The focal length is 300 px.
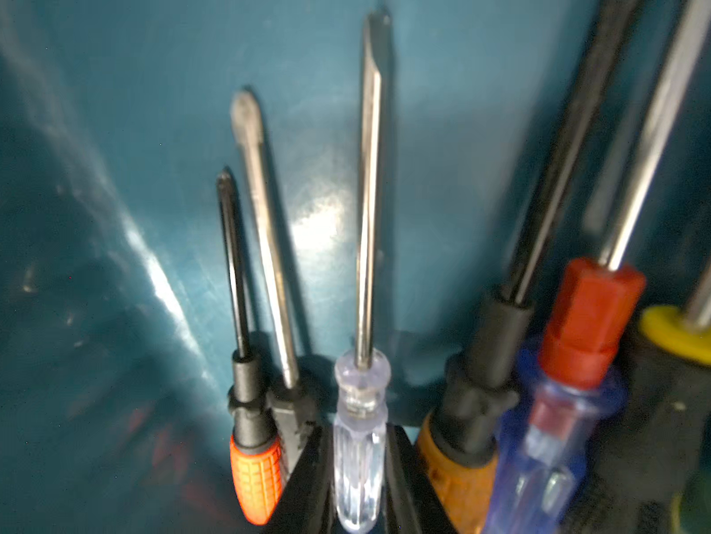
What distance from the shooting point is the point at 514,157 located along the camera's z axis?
6.6 centimetres

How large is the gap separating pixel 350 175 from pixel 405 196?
0.014 m

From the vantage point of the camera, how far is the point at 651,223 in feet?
0.219

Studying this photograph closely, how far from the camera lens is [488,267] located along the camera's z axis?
0.082 metres

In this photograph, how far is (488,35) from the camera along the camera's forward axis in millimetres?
57

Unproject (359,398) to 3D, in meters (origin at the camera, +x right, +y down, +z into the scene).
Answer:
(0.001, 0.037, 0.090)

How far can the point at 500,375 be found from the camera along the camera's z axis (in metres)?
0.075

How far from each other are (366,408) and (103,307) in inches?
3.25

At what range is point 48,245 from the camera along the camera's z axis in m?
0.076

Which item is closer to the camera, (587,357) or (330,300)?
(587,357)

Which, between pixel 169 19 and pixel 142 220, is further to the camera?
pixel 142 220

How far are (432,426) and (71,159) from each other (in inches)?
4.56

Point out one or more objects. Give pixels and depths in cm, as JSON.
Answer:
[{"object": "screwdriver", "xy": [358, 453], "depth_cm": 9.1}]

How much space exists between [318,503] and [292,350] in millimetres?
41

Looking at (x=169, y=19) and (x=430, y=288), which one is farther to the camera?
(x=430, y=288)

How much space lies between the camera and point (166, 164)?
0.077 metres

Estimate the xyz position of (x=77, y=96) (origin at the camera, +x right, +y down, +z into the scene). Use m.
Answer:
(-0.064, -0.036, 0.070)

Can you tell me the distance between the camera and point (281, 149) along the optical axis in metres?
0.073
